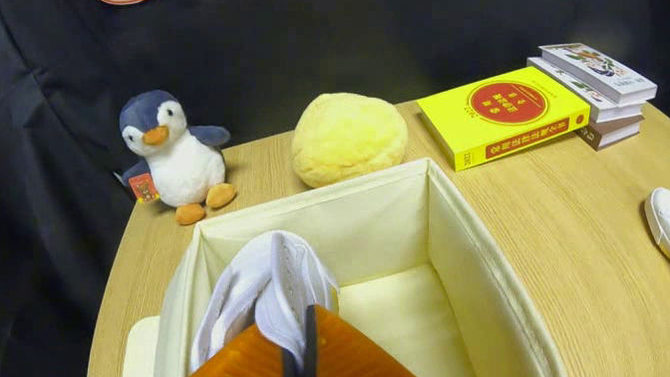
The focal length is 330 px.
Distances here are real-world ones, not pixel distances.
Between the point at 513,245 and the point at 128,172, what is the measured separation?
0.57m

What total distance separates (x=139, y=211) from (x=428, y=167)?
54.0 cm

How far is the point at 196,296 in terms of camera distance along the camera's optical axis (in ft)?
0.69

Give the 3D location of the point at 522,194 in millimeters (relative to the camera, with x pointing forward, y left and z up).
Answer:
(397, -259, -13)

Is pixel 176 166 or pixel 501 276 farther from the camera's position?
pixel 176 166

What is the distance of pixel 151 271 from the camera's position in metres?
0.42

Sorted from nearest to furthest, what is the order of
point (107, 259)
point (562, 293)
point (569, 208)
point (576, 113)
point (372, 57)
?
point (562, 293) < point (569, 208) < point (576, 113) < point (372, 57) < point (107, 259)

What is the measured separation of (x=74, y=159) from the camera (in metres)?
0.67

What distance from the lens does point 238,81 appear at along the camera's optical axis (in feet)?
2.11

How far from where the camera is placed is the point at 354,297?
0.33 meters

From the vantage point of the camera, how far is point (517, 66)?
64.9 cm

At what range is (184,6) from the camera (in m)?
0.51

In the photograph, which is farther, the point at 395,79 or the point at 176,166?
the point at 395,79

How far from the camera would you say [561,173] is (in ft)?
1.34

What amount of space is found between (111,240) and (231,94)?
61.1cm

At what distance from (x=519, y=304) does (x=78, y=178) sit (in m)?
0.96

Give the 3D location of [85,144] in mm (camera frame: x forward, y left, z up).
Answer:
(674, 656, 129)

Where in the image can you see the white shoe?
(268,287)
